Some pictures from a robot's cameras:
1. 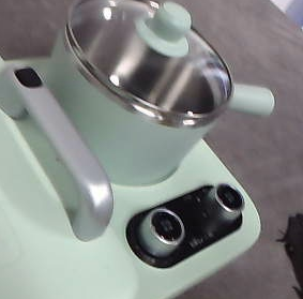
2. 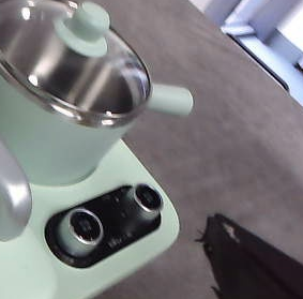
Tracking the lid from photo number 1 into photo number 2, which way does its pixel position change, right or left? left
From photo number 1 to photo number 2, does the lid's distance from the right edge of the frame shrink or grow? grow
